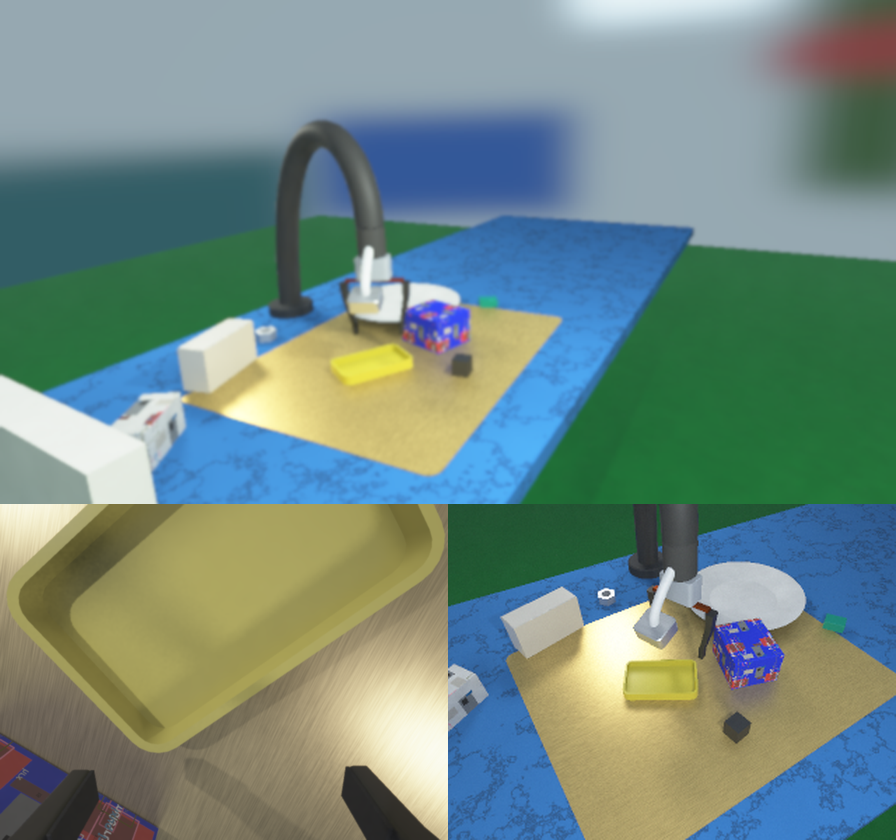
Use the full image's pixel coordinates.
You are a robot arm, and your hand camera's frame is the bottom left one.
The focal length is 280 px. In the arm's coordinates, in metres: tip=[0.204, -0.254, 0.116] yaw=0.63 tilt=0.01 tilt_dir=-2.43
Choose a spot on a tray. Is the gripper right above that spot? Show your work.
Tray: pixel (210, 599)
Where the gripper would land: (221, 726)
Offset right in the image ≈ -0.003 m
Offset up in the image ≈ 0.050 m
Image right, in the arm's axes = (cos(yaw), sin(yaw)) = (cos(0.63), sin(0.63)) = (0.808, 0.589)
Image up, in the arm's axes = (-sin(yaw), cos(yaw)) = (-0.589, 0.808)
Move = offset right * image right + offset up * image up = -0.003 * (0.808, 0.589) + 0.050 * (-0.589, 0.808) = (-0.032, 0.039) m
New position = tip + move = (0.204, -0.254) + (-0.032, 0.039) = (0.172, -0.215) m
Length of the move = sqrt((-0.032)^2 + 0.039^2) = 0.050 m
Lined up (within 0.02 m)? 0.050 >= 0.02, so no
